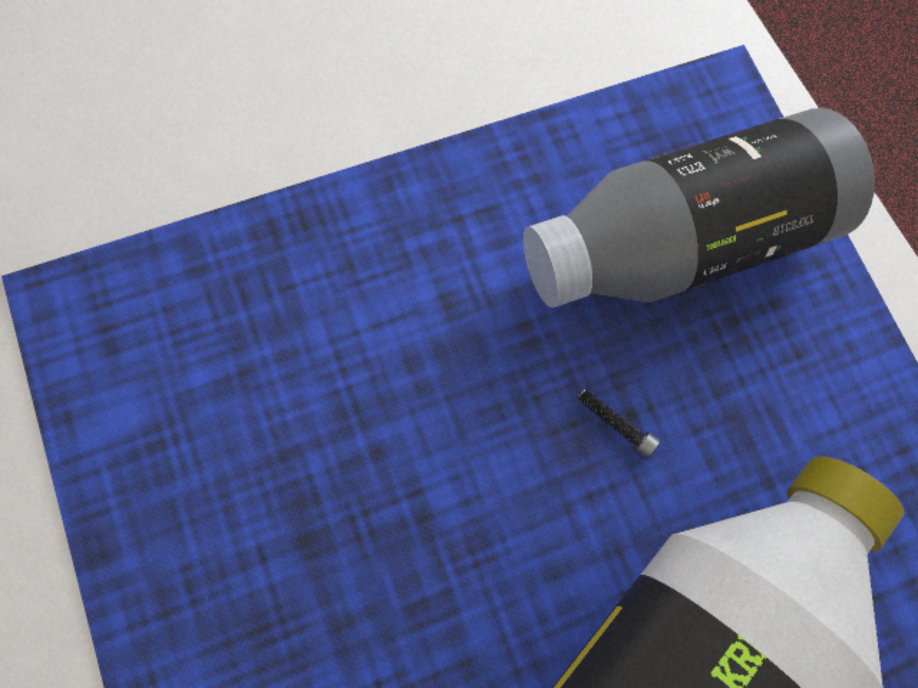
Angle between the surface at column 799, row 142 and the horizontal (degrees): 15
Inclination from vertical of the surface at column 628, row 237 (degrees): 59
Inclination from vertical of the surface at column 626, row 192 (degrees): 53
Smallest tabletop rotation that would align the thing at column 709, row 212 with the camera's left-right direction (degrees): 20
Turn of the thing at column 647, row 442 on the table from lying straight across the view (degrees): 39
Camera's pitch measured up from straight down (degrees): 15
